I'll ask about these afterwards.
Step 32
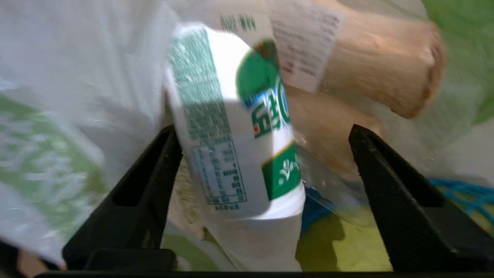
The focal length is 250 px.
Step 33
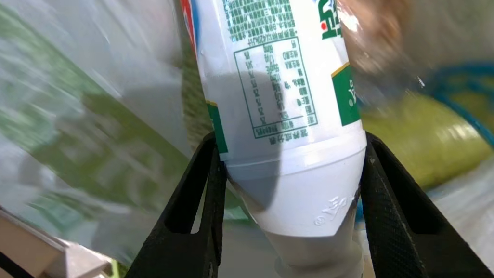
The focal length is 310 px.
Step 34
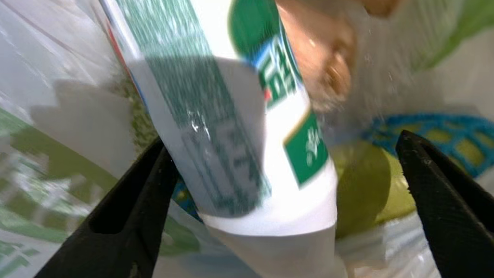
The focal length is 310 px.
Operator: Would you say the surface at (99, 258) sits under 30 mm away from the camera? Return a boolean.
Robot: false
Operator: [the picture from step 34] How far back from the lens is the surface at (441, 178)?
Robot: ~82 mm
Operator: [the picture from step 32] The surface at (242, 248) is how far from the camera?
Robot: ~104 mm
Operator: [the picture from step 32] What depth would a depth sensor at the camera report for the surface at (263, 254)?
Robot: ~104 mm
